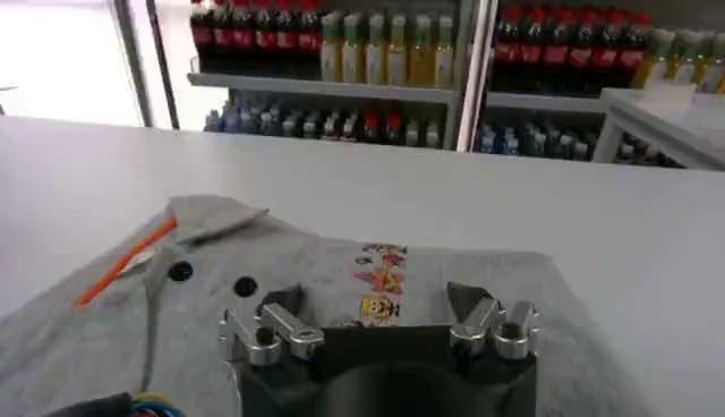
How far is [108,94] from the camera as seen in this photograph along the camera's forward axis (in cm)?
205.6

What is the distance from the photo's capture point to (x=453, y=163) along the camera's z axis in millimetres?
475

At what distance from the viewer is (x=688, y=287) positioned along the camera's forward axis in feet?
0.93

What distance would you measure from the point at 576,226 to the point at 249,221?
303mm

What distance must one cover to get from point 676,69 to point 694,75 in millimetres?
55

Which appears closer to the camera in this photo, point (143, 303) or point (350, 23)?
point (143, 303)

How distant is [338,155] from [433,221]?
187 mm

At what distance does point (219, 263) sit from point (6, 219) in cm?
21.1

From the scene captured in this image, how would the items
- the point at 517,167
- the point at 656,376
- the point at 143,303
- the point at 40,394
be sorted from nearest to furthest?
the point at 40,394 → the point at 656,376 → the point at 143,303 → the point at 517,167

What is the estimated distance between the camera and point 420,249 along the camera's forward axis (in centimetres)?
31.0

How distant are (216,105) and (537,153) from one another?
5.192 ft

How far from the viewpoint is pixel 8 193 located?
0.37 metres

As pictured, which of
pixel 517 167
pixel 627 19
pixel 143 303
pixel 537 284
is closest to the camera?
pixel 143 303

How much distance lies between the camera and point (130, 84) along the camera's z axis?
1.98m

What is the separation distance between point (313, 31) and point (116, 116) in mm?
1564

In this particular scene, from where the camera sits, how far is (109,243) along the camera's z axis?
0.30 metres

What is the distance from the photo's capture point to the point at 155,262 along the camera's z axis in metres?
0.28

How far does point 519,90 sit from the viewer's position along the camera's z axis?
1146 millimetres

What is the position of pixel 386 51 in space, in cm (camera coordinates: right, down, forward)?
(6.2, -51.1, 116.6)

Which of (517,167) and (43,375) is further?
(517,167)

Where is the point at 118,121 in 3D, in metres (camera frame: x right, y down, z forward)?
(-1.418, -0.535, 2.120)

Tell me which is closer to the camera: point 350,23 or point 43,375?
point 43,375

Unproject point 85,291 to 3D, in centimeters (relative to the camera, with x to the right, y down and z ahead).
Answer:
(-18.6, 5.0, 24.6)
